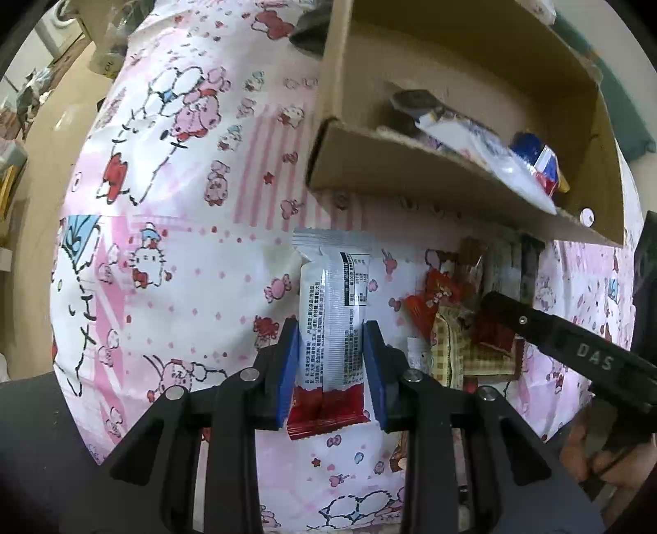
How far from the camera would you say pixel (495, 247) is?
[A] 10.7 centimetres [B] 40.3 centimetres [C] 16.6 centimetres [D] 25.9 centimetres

C

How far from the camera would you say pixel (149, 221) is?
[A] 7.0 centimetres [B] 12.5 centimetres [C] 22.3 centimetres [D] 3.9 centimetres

B

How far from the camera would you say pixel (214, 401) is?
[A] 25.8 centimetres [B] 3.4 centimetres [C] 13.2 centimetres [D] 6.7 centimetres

D

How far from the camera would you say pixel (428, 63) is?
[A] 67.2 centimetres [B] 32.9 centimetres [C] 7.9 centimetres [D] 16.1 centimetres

D

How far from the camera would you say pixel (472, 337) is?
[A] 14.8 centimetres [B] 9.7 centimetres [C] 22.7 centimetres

A

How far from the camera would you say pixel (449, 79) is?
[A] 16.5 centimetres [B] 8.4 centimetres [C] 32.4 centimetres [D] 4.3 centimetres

A

